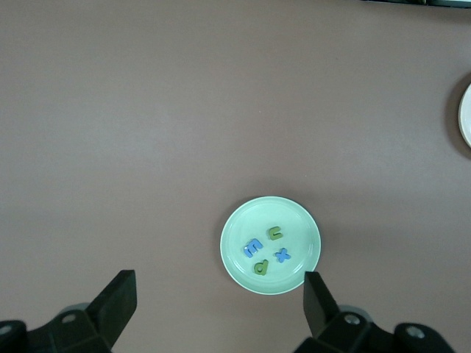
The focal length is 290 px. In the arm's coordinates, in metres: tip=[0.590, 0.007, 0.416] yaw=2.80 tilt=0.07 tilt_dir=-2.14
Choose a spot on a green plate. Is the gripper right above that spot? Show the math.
Green plate: at (268, 224)
Where the gripper would land: (230, 205)
Gap right in the image ≈ 0.079 m
Gap up in the image ≈ -0.040 m
Image right, in the arm's axes = (cos(yaw), sin(yaw)) = (cos(2.80), sin(2.80)) = (-0.942, 0.335)
Image up, in the arm's axes = (-sin(yaw), cos(yaw)) = (-0.335, -0.942)
Move = gap right × image right + gap up × image up = 0.079 × (-0.942, 0.335) + (-0.040) × (-0.335, -0.942) = (-0.061, 0.064) m
New position = tip + move = (0.590, 0.007) + (-0.061, 0.064) = (0.529, 0.071) m
Distance to move = √((-0.061)² + 0.064²) = 0.088 m
Lined up (within 0.02 m)? 0.088 ≥ 0.02, so no
